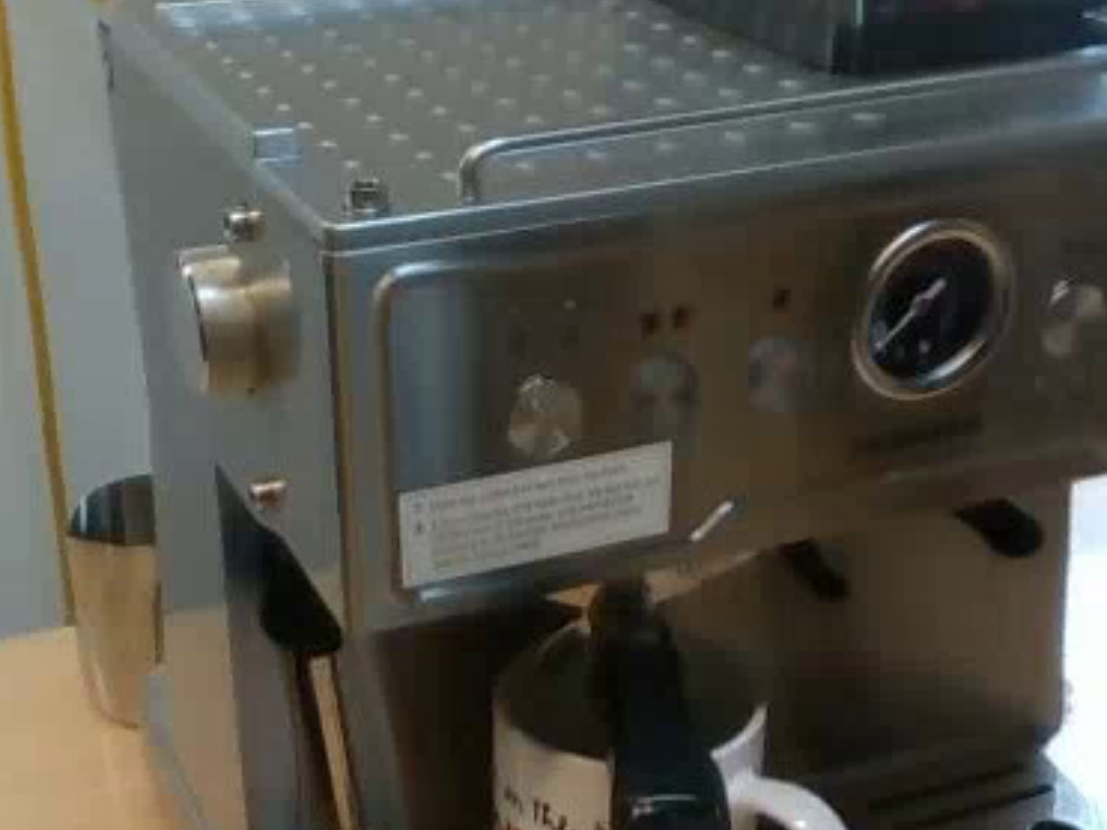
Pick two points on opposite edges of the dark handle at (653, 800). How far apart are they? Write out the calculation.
Real size ≈ 2.6 cm
Edges: (613, 807), (724, 788)
Size in the image = √((724 - 613)² + (807 - 788)²) = 113 px
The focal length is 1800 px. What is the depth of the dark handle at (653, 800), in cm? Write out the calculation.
Depth = focal length × real size / size in the image = 1800 × 2.6 / 113 = 41.4 cm
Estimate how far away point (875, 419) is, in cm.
44.9
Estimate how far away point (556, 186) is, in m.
0.391
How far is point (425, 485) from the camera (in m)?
0.408
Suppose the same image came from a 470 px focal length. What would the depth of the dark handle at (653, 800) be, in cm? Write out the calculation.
Depth = focal length × real size / size in the image = 470 × 2.6 / 113 = 10.8 cm
